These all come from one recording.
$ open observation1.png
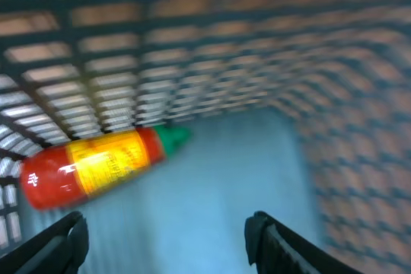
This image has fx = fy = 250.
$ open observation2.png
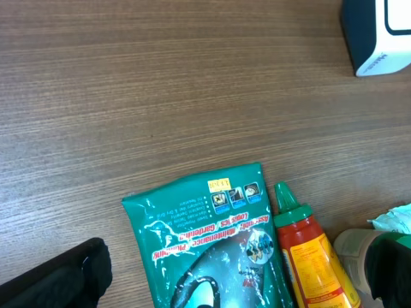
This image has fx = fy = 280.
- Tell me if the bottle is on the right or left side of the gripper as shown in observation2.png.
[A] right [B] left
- A
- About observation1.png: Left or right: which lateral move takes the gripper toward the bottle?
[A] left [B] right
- A
